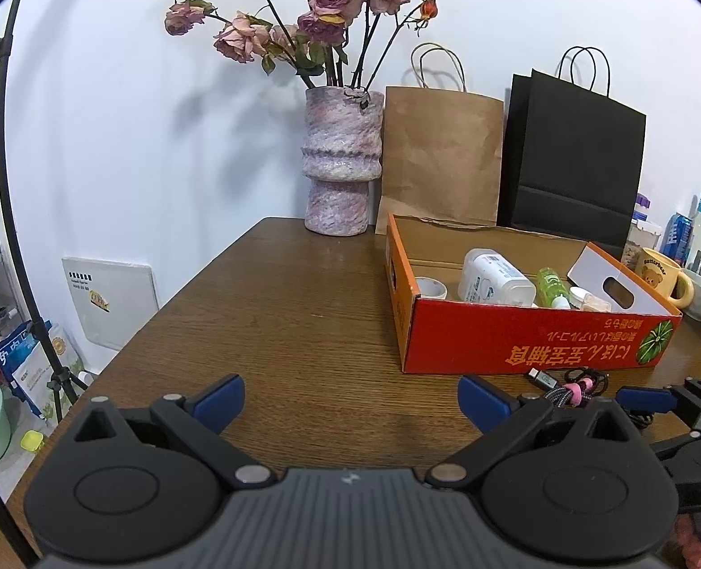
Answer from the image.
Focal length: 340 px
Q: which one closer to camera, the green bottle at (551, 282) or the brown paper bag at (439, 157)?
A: The green bottle
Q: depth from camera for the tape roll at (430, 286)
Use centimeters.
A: Approximately 35.3 cm
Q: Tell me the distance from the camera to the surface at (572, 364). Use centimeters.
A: Approximately 25.4 cm
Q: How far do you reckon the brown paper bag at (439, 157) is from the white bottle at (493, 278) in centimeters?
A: Approximately 29.4 cm
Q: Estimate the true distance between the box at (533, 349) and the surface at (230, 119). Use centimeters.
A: Approximately 64.1 cm
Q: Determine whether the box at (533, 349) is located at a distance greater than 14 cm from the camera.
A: Yes
